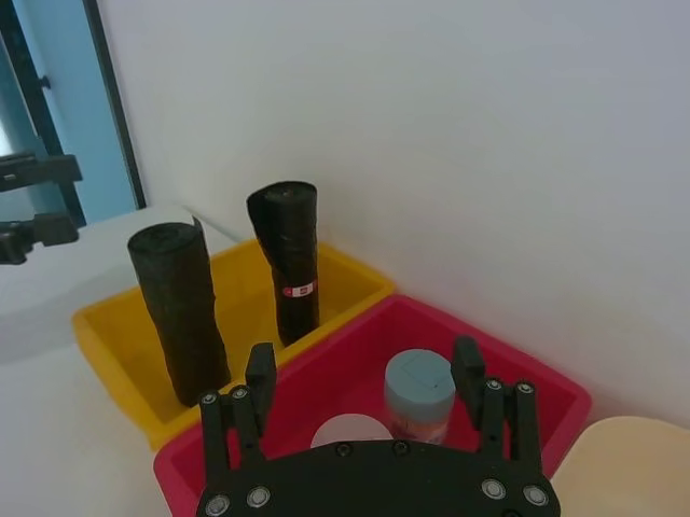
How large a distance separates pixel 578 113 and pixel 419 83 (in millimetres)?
119

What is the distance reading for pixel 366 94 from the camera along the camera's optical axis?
36.5 centimetres

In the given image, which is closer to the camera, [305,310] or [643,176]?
[643,176]

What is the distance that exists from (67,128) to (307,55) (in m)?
1.118

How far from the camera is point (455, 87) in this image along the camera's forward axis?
306 mm

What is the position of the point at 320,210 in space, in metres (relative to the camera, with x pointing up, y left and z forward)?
(0.053, 0.029, 0.467)

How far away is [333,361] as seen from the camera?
34.7 cm

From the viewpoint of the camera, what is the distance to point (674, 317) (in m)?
0.260

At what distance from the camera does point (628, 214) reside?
0.845ft

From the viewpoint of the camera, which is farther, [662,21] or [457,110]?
[457,110]

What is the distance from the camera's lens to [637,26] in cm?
22.2

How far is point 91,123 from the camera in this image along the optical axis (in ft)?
3.420

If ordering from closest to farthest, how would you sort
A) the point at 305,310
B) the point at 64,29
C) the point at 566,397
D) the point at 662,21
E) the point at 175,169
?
the point at 662,21
the point at 566,397
the point at 305,310
the point at 175,169
the point at 64,29

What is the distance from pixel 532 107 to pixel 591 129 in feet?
0.130

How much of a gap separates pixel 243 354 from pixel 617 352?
32.3 cm

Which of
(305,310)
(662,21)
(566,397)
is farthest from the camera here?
(305,310)

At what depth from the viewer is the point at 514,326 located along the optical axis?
345 millimetres

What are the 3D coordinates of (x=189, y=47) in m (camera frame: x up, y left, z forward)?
(0.262, 0.196, 0.522)

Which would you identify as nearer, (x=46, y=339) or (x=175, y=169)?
(x=46, y=339)

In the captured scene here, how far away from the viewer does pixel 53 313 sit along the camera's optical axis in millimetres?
471

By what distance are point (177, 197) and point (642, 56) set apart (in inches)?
26.69

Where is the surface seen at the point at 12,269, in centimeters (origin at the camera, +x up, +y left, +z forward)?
(-1.4, 42.7, 53.5)

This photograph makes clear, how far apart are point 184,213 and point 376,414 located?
497 mm
